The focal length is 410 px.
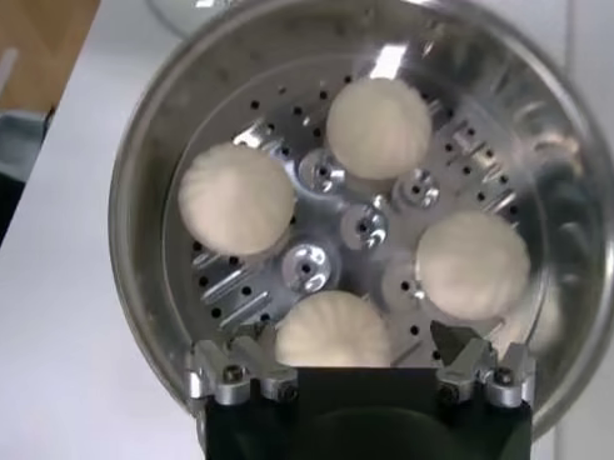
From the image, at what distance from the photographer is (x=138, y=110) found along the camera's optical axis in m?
0.240

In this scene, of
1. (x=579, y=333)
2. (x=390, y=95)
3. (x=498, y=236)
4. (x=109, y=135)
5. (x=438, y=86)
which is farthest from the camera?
(x=109, y=135)

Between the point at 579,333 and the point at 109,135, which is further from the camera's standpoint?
the point at 109,135

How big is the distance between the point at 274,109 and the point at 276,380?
222 mm

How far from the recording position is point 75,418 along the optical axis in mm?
397

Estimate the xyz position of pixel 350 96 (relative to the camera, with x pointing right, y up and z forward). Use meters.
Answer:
(0.031, 0.093, 0.285)

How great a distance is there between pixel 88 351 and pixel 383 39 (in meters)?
0.392

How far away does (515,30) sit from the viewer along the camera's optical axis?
249 millimetres

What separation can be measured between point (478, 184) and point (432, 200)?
0.039m

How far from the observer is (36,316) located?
0.419 m

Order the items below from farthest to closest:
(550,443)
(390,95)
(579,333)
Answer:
(550,443), (390,95), (579,333)

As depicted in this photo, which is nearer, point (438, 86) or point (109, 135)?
point (438, 86)

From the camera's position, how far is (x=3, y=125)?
1.054 meters

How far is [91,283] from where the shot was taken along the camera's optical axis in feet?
1.408

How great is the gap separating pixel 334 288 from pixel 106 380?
26.4 cm

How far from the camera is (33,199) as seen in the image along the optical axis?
449mm

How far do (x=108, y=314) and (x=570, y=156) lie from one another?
1.390 feet

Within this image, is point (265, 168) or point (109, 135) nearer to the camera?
point (265, 168)

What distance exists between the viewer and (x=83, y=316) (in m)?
0.420

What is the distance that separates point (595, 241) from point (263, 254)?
0.208 metres

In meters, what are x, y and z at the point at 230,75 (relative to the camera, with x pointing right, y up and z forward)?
(-0.054, 0.110, 0.296)

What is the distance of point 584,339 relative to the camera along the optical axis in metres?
0.206

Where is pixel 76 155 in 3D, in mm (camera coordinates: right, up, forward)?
(-251, 81, 463)
